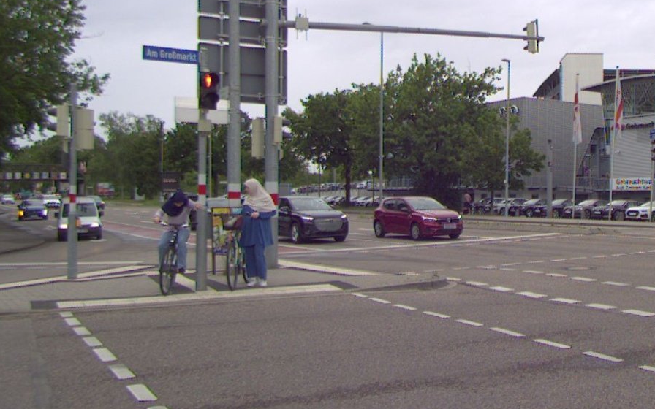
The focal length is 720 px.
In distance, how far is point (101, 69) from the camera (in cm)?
3520

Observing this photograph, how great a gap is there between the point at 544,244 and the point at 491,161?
31555 mm

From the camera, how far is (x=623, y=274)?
11890 mm

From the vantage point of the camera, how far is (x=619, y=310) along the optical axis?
27.5ft

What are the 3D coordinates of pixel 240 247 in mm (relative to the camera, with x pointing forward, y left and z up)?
(11734, 1314, -653)

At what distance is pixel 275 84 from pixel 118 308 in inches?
327

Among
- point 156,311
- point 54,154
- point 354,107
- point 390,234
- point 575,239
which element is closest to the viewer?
point 156,311

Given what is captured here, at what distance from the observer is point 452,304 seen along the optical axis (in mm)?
9138

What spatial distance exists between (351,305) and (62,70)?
28.9m

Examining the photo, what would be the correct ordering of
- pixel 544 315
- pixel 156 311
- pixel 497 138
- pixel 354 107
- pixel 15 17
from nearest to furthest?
pixel 544 315 < pixel 156 311 < pixel 15 17 < pixel 497 138 < pixel 354 107

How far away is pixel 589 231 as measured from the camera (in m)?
22.5

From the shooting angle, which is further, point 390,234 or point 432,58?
point 432,58

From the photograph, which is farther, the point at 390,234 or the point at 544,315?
the point at 390,234

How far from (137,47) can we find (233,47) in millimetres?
5714

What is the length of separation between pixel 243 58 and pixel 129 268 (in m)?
4.96

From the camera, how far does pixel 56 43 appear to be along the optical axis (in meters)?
33.0

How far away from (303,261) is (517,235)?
368 inches

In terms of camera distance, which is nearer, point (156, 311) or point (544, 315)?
point (544, 315)

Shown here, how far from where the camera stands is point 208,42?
16.1 m

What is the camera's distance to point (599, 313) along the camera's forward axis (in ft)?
27.4

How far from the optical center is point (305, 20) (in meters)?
16.6

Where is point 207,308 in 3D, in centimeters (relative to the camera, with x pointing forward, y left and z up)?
(911, 141, -121)

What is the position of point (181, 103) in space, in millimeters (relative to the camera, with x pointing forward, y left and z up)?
(14033, 2663, 1830)
